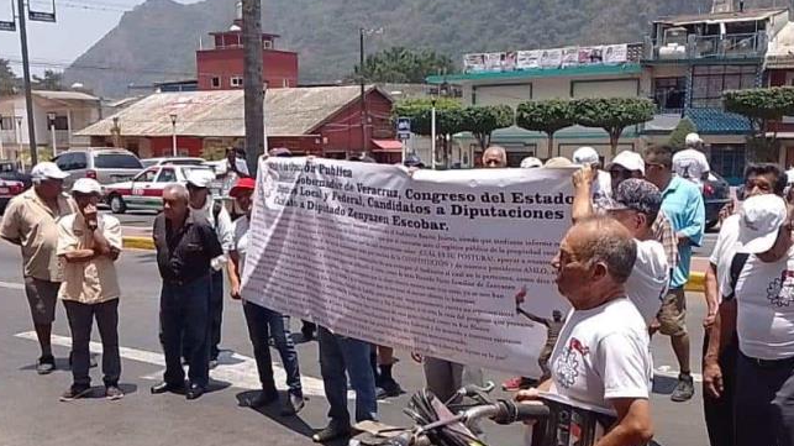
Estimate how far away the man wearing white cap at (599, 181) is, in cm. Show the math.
Edges: (580, 147), (608, 202)
True span ≈ 30.4 cm
Span in pixels = √((608 - 580)² + (202 - 147)²) = 62 px
Focal length ≈ 890 px
Depth = focal length × true span / span in pixels = 890 × 30.4 / 62 = 436.4 cm
